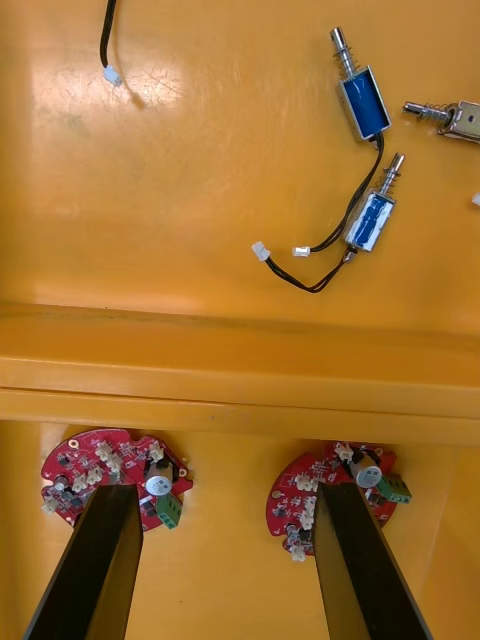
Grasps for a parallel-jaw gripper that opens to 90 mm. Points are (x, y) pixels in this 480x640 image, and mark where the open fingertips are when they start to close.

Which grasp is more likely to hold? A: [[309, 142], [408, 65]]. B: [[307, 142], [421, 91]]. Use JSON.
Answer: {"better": "A", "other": "blocked"}

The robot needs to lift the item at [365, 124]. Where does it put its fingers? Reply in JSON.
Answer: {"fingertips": [[322, 116], [391, 80]]}

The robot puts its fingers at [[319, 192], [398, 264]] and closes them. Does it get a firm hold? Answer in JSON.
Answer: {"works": true}

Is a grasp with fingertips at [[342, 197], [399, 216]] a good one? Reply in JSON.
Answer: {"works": true}

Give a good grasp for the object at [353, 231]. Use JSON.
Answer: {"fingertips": [[335, 193], [388, 253]]}

